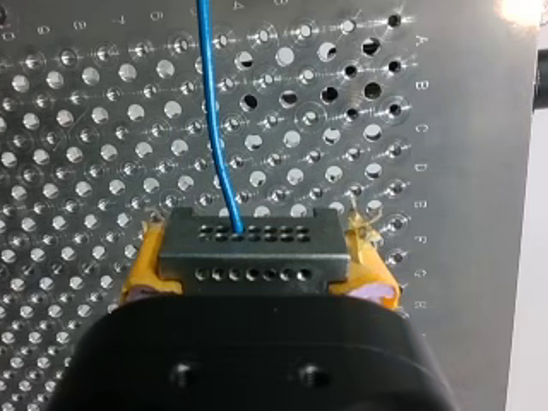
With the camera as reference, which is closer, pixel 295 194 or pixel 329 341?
pixel 329 341

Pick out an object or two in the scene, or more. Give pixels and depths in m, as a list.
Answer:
- dark connector [250,247]: 0.117 m

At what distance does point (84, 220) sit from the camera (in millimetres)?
296

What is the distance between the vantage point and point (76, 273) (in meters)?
0.312

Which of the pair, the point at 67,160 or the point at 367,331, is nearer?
the point at 367,331

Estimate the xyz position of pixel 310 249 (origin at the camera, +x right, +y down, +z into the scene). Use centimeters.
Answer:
(0.8, 1.0, 11.7)

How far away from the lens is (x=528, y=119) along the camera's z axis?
0.879ft

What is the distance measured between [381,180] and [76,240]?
0.181 metres

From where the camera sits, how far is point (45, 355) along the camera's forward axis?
1.112ft

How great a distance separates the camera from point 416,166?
0.285 meters

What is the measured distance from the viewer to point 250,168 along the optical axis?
0.288 m

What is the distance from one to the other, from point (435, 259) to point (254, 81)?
5.76 inches

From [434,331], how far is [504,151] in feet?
0.386

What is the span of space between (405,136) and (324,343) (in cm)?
21.7

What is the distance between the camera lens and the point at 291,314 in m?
0.086

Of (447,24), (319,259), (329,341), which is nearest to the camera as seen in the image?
(329,341)

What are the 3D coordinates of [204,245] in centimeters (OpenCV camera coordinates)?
(-1.6, 0.9, 11.8)

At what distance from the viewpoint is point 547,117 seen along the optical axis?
28.8cm
